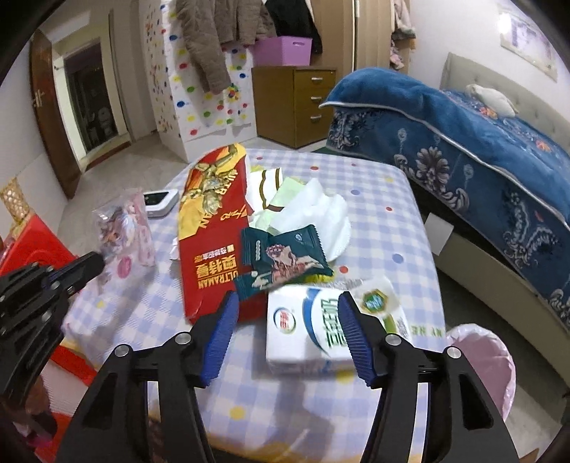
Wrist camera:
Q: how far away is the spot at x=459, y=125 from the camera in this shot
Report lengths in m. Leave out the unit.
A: 0.306
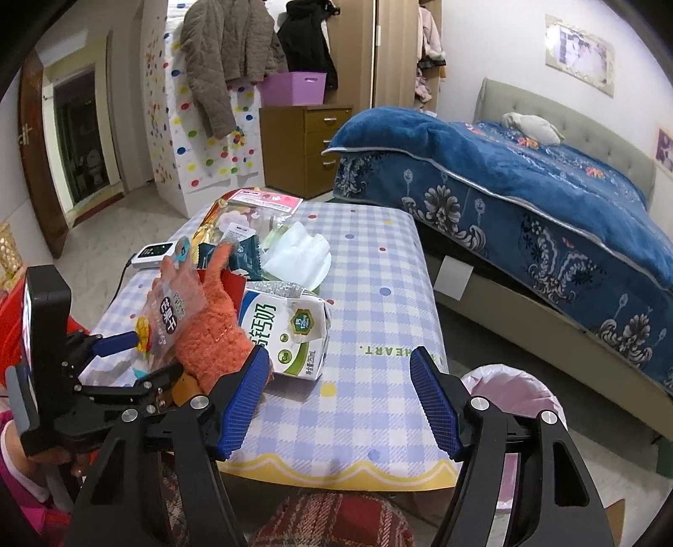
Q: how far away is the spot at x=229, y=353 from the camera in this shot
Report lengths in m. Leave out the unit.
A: 0.180
